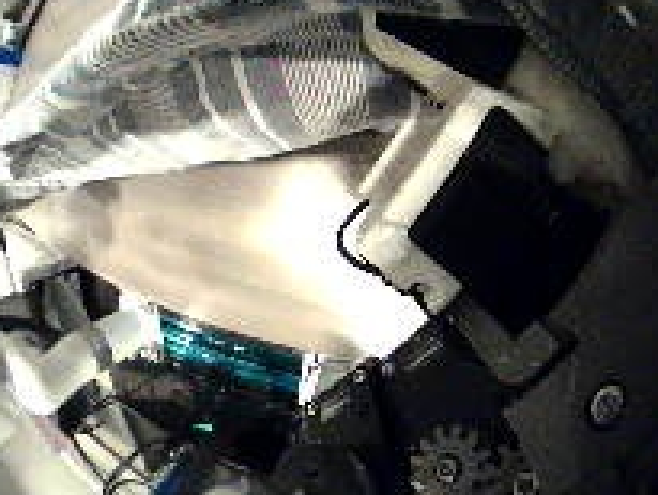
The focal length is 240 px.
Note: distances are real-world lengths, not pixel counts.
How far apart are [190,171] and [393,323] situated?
12.41 inches

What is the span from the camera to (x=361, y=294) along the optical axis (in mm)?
279

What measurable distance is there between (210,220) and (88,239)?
311 mm

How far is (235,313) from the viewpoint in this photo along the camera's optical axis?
0.31 m

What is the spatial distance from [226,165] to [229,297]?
172 mm

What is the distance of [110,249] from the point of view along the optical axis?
0.32 meters

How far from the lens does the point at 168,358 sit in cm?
46.5

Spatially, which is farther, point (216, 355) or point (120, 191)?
point (216, 355)

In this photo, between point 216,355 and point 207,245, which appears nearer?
point 207,245

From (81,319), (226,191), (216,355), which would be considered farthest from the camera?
(81,319)

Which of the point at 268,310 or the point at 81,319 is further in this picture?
the point at 81,319

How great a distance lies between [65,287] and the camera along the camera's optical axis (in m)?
0.85

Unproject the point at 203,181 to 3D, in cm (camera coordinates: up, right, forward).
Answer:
(8.3, -15.7, 27.3)

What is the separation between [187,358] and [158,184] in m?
0.39

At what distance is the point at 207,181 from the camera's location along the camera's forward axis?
0.27 metres

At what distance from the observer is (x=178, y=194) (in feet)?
0.92

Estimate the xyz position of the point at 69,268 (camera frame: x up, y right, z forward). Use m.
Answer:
(-0.192, -1.852, 1.121)

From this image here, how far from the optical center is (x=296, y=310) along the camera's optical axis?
294 mm

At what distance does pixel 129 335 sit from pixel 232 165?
0.42 m

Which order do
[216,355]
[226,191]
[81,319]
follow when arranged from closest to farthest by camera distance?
1. [226,191]
2. [216,355]
3. [81,319]

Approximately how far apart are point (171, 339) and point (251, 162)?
1.440 feet

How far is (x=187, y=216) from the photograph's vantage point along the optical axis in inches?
11.25

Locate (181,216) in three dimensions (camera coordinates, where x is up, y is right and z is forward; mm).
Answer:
(40, -198, 287)
